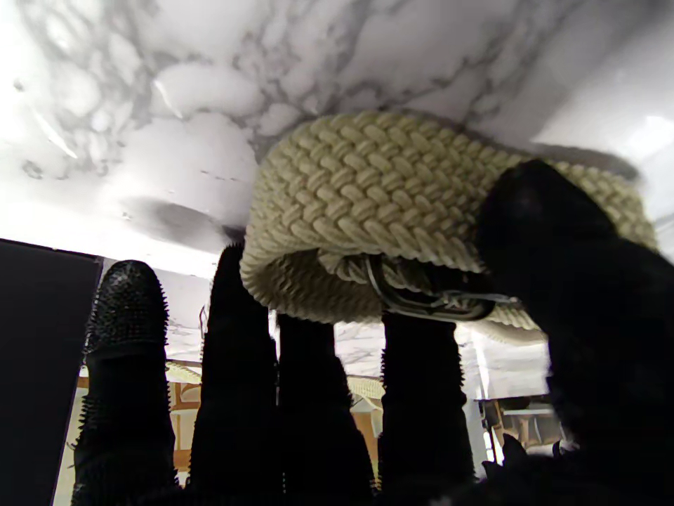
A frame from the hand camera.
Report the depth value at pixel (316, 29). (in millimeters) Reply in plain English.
Looking through the camera, pixel (316, 29) is about 70 mm away.
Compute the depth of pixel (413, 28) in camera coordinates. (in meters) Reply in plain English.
The distance between the lens and pixel (413, 28) is 0.071 m.
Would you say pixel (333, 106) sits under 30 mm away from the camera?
nope
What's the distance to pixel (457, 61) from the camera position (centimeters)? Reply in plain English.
The distance from the camera to pixel (457, 61) is 7.8 cm.
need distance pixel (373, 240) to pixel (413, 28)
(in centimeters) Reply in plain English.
As the crow flies, pixel (373, 240) to pixel (413, 28) is 4.0 cm.
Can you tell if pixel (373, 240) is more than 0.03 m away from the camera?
yep
